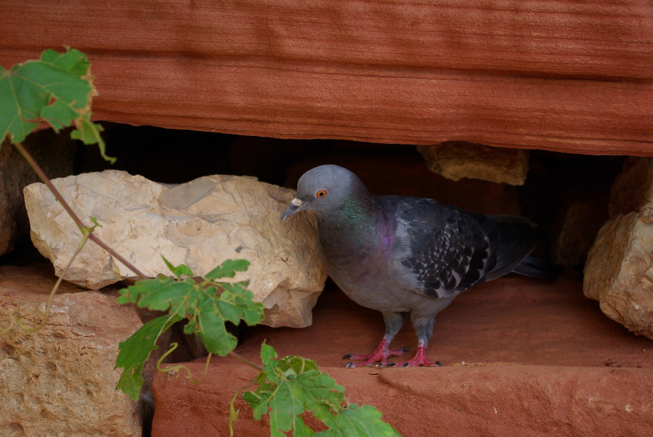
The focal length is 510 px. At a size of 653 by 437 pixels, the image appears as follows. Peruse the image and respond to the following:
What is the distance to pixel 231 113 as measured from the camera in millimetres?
2661

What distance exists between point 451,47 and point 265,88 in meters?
0.93

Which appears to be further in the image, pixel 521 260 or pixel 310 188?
pixel 521 260

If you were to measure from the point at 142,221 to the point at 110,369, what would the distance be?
768 mm

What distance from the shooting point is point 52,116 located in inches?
51.2

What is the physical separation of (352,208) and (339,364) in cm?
94

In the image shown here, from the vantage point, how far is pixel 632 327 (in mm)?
2911

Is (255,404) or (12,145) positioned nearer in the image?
(255,404)

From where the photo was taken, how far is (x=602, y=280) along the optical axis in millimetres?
3058

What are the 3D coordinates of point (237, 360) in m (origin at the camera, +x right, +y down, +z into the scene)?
(-0.49, 0.78, 2.83)

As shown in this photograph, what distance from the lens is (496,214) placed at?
4.02m

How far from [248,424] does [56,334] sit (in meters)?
1.02

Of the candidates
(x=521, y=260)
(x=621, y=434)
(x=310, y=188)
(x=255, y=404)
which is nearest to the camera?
(x=255, y=404)

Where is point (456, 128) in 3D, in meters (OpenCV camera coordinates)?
(0.68, -0.47, 2.66)

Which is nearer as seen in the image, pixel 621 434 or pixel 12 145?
pixel 621 434

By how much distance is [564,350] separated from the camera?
296 cm

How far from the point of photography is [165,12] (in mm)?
2440

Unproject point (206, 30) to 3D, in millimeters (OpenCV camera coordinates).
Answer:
(-578, -905, 2451)

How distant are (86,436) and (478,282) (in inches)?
96.8

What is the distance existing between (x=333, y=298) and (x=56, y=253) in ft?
6.69

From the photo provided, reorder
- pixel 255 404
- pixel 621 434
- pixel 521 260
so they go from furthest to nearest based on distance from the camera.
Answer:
pixel 521 260 → pixel 621 434 → pixel 255 404

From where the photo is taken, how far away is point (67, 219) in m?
2.62

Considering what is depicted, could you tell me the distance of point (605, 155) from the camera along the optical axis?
163 inches
